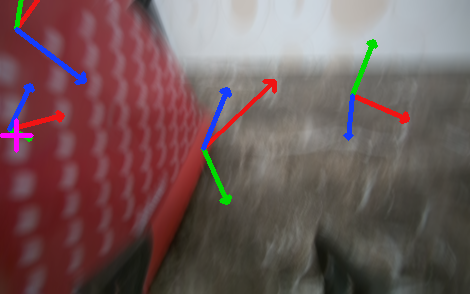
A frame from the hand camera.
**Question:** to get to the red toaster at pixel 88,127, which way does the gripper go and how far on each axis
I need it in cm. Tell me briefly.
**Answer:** To get to the red toaster at pixel 88,127: 9.0cm to the left, 5.2cm up and 3.5cm forward.

